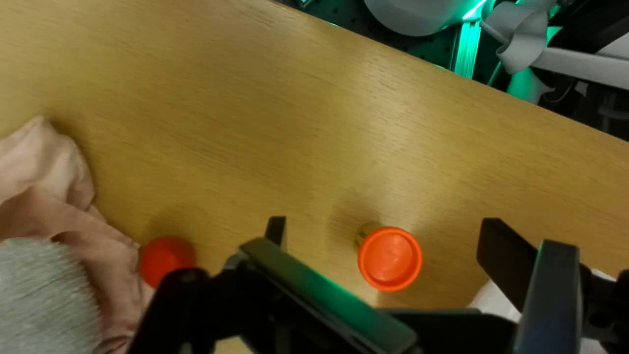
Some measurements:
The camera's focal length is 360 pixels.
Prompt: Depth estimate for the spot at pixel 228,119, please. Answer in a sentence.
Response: The spot at pixel 228,119 has a depth from the camera of 32.1 centimetres.

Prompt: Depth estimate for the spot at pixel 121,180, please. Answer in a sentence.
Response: The spot at pixel 121,180 has a depth from the camera of 31.7 centimetres.

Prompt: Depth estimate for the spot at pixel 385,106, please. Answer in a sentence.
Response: The spot at pixel 385,106 has a depth from the camera of 32.9 centimetres.

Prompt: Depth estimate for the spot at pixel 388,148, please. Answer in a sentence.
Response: The spot at pixel 388,148 has a depth from the camera of 33.2 centimetres.

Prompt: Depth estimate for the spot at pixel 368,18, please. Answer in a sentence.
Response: The spot at pixel 368,18 has a depth from the camera of 46.1 centimetres.

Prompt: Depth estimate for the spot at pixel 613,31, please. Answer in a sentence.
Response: The spot at pixel 613,31 has a depth from the camera of 30.8 centimetres.

